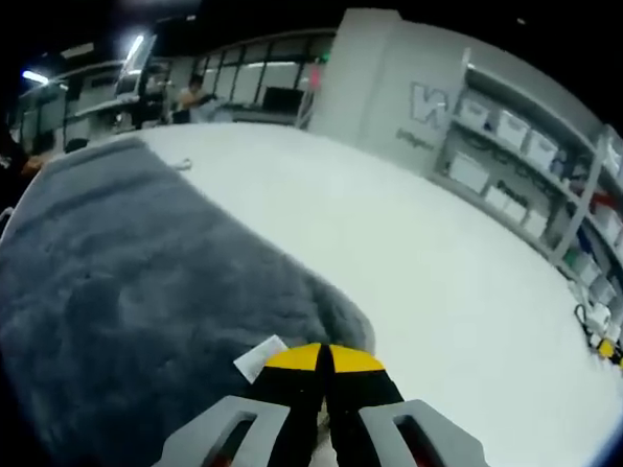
Give the depth of pixel (396, 233) relative to the camera.
a: 47 cm b: 26 cm
b
Of pixel (458, 261) and pixel (200, 279), which sits deeper in the scene?
a: pixel (458, 261) b: pixel (200, 279)
a
What's the depth of pixel (199, 407) in this frame?
a: 7 cm b: 15 cm
a
What depth does the camera see pixel (225, 349) at?
a: 42 cm b: 21 cm c: 84 cm d: 10 cm
d
Distance from camera to pixel (353, 319): does it exceed 9 cm?
a: No b: Yes
b
How far apart, point to point, are pixel (199, 407) and pixel (396, 233)?
a: 8 cm b: 14 cm c: 26 cm d: 5 cm
c
